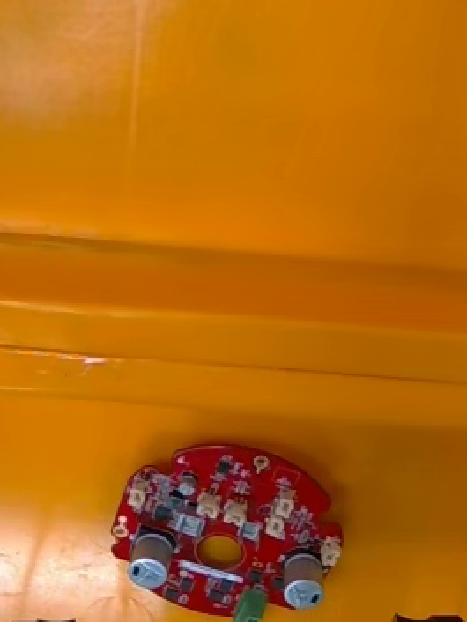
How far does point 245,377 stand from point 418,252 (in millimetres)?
94

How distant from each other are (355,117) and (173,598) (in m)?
0.21

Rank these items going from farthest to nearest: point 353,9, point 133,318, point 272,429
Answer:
point 272,429 > point 353,9 > point 133,318

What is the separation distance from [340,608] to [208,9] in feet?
0.82

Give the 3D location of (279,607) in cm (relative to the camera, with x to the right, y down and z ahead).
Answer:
(2.0, 12.7, 29.4)

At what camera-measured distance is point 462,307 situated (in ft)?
0.74

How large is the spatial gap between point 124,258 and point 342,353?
89 millimetres

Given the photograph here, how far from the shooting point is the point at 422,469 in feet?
0.93

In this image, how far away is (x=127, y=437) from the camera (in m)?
0.28

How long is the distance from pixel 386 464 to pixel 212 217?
12.3 cm

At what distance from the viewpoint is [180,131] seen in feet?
0.81

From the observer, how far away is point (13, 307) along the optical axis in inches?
7.88

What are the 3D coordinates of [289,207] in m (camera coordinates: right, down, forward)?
(0.021, -0.038, 0.254)

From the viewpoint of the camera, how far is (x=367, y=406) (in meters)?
0.21

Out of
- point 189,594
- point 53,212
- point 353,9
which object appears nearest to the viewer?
point 353,9

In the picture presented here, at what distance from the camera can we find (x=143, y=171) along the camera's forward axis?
251 mm

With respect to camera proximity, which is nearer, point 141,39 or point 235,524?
point 141,39

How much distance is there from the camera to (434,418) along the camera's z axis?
208 millimetres

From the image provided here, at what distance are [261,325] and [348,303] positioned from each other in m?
0.04

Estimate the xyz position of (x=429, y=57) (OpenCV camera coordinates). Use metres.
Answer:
(0.068, -0.088, 0.239)

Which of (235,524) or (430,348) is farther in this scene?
(235,524)

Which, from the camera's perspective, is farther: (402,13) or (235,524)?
(235,524)

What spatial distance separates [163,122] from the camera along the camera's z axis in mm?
246
